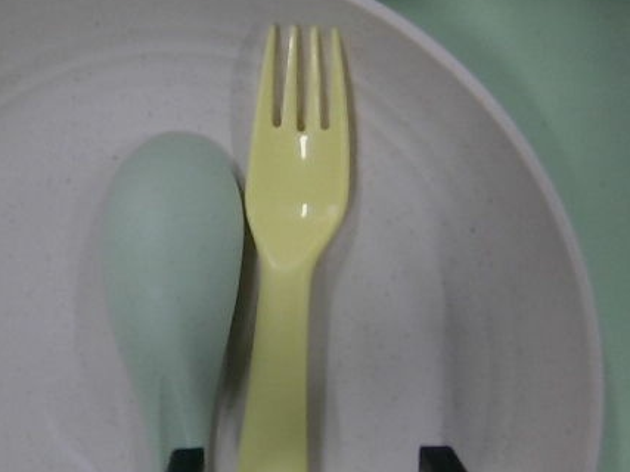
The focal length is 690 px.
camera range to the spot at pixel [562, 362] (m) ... 0.16
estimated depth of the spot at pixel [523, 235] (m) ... 0.16
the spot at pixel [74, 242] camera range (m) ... 0.18
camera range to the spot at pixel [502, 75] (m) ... 0.18
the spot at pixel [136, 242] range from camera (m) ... 0.17
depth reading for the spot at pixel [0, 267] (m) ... 0.18
